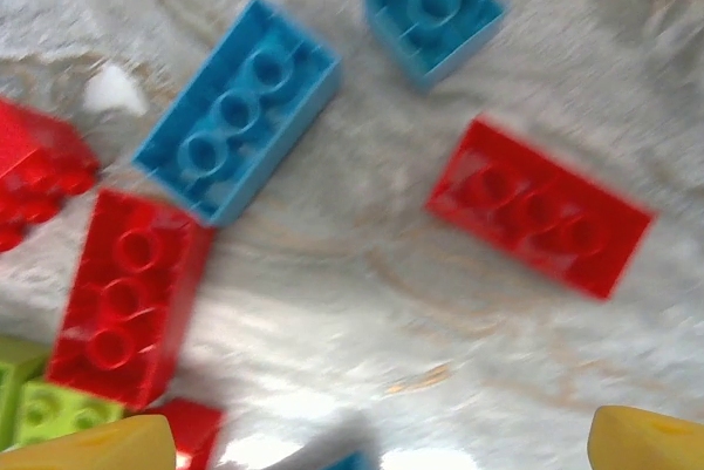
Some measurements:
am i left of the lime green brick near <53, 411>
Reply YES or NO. NO.
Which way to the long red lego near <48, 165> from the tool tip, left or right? Left.
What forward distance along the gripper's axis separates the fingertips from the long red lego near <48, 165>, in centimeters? 6.5 centimeters.
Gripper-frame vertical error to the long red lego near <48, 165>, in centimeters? Up: 4.0 centimeters.
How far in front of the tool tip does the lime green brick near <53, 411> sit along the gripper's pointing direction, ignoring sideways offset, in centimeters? 4.1 centimeters.
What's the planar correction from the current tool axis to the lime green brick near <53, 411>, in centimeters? Left: 10.4 centimeters, then down: 3.3 centimeters.
